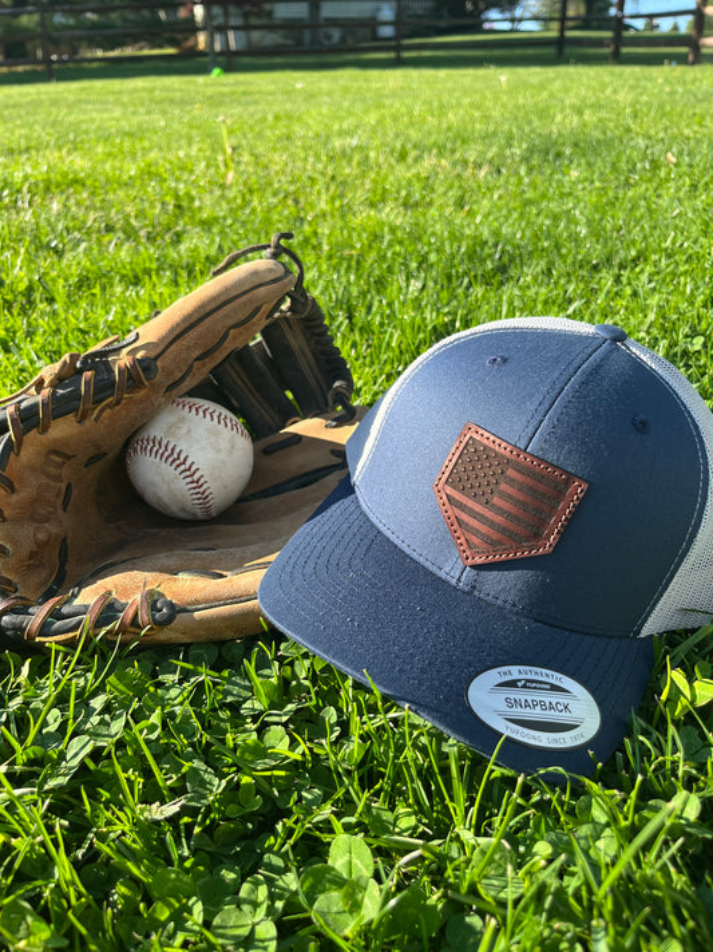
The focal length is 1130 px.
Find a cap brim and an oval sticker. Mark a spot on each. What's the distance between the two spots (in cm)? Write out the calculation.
Cap brim: pixel (439, 638), depth: about 49.5 cm
Oval sticker: pixel (535, 706), depth: about 48.3 cm
Difference in the image plane: about 4.9 cm
Depth difference = 49.5 - 48.3 = 1.2 cm
Distance = sqrt(difference in the image plane^2 + depth difference^2) = sqrt(4.9^2 + 1.2^2) = 5.0 cm
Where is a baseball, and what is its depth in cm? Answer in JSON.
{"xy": [190, 459], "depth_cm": 66.3}
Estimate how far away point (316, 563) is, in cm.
53.8
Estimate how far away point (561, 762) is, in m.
0.479
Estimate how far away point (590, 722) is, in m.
0.484
